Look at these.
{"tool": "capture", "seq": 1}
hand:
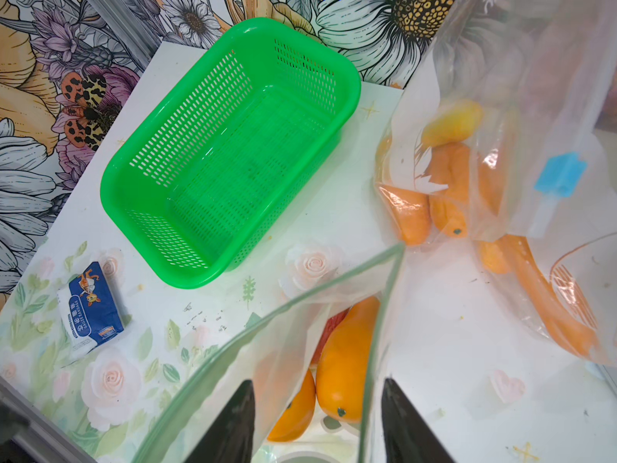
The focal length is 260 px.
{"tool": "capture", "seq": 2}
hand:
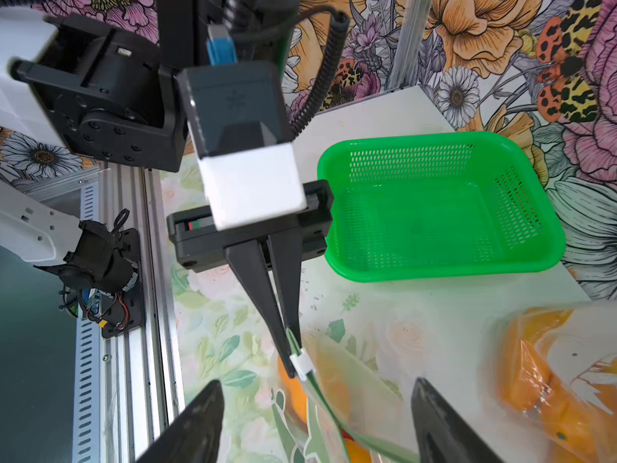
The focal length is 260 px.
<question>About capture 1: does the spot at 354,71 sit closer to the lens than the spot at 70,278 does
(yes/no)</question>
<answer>Yes.</answer>
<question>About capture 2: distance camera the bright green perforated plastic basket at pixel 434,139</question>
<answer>~0.482 meters.</answer>
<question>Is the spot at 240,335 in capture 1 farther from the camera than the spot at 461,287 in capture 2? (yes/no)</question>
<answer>No.</answer>
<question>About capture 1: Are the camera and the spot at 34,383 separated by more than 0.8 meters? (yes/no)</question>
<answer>No.</answer>
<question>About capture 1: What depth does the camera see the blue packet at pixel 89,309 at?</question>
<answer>~0.416 meters.</answer>
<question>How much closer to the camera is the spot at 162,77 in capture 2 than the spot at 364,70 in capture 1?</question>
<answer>0.297 meters.</answer>
